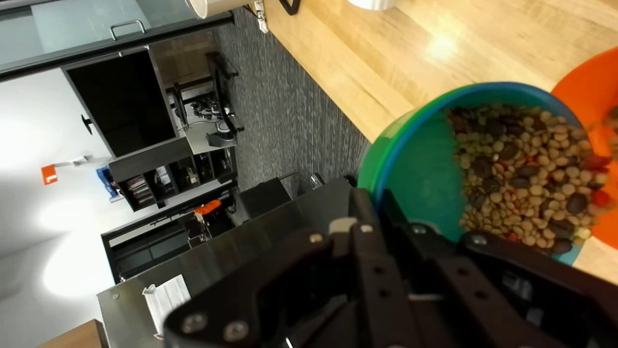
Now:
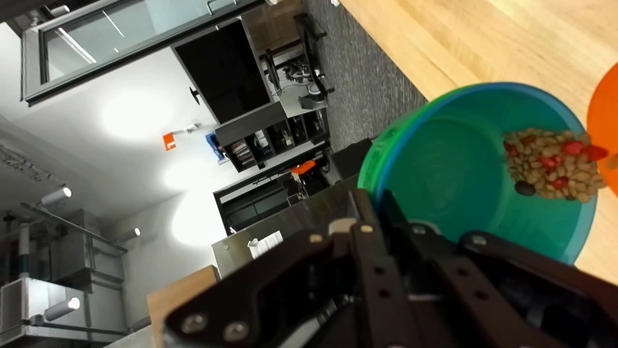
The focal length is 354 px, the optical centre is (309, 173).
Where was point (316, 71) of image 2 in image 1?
[226, 110]
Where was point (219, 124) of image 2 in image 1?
[114, 158]
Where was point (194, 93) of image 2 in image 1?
[86, 121]
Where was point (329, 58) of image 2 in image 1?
[240, 98]
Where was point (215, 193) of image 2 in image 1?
[103, 235]
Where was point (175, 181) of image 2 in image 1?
[53, 221]
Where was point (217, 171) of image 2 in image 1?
[107, 210]
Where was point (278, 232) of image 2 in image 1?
[180, 276]
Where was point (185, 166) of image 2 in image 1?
[66, 204]
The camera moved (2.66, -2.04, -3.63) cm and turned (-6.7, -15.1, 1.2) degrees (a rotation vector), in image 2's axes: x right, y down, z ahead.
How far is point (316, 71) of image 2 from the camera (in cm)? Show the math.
Same point in image 1: (226, 110)
Lens distortion: small
Corrected for the turn = (226, 110) rotated by (6.7, 15.1, -1.2) degrees = (318, 69)
Parallax in x = 318 - 316 = 2 px, too small to triangulate
Estimated depth ≈ 430.9 cm
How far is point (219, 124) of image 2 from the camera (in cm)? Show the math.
Same point in image 1: (114, 158)
Lens distortion: small
Corrected for the turn = (114, 158) rotated by (6.7, 15.1, -1.2) degrees = (220, 122)
Parallax in y = 122 - 124 = -2 px, too small to triangulate
Estimated depth ≈ 429.7 cm
